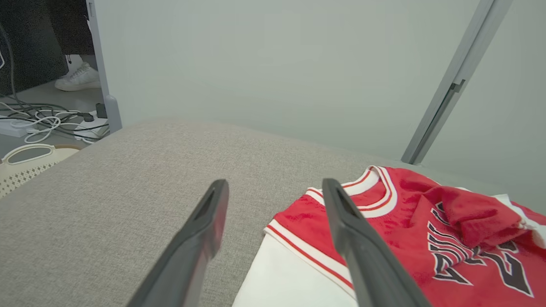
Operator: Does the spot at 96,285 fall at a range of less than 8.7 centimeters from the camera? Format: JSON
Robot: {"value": false}
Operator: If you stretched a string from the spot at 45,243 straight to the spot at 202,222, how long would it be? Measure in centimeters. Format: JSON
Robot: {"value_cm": 21.9}
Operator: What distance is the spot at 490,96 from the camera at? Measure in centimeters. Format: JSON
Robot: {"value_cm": 61.1}
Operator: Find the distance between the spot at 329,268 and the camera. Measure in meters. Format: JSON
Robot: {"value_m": 0.202}
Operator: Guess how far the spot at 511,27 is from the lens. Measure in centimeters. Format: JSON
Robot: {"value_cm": 53.6}
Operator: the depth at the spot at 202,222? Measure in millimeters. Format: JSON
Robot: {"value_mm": 79}
